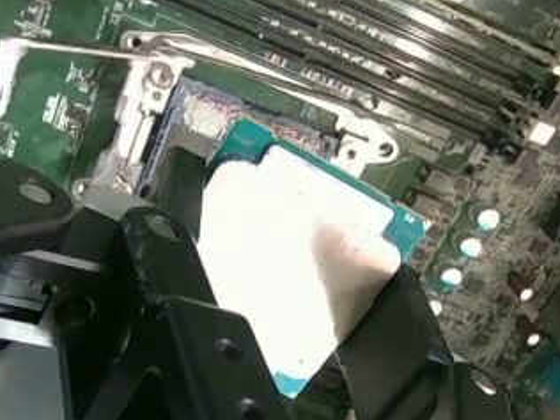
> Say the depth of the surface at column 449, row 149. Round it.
about 10 in
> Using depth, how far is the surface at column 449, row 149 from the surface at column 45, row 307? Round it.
about 7 in
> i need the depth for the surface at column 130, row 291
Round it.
about 4 in
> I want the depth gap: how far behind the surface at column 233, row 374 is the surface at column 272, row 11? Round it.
about 6 in
